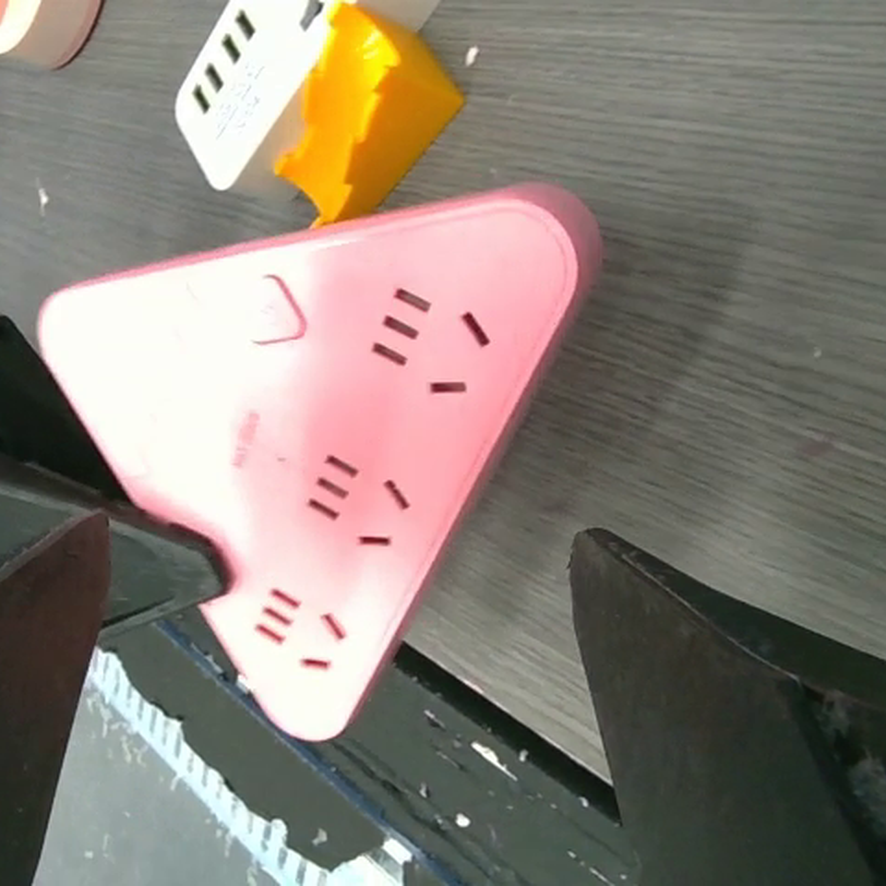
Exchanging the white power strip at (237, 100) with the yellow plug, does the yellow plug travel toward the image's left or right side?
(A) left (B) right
A
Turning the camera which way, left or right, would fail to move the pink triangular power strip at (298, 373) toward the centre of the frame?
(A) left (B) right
B
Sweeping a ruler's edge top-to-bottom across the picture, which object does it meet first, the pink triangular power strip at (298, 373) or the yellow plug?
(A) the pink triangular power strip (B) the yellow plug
B
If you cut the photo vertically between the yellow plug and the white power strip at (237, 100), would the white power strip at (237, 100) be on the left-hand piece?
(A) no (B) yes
B
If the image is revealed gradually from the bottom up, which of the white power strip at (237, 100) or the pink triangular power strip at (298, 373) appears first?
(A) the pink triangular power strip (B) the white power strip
A
